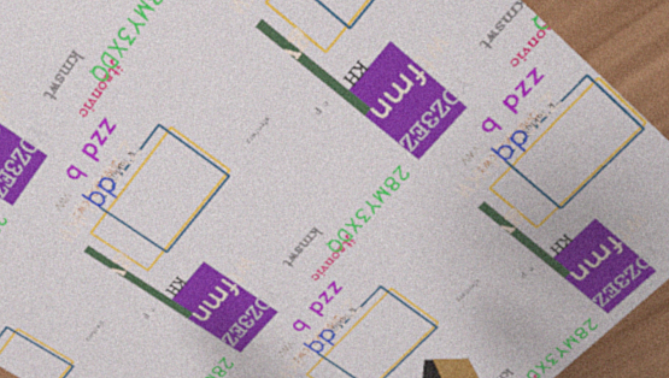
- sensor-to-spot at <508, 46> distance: 0.187 m.
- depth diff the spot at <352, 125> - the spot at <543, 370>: -0.044 m.
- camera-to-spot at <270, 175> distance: 0.192 m.
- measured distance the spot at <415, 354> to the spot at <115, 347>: 0.111 m.
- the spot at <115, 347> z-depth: 0.208 m.
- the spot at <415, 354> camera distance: 0.225 m.
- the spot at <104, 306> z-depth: 0.202 m.
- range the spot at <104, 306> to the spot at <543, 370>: 0.165 m.
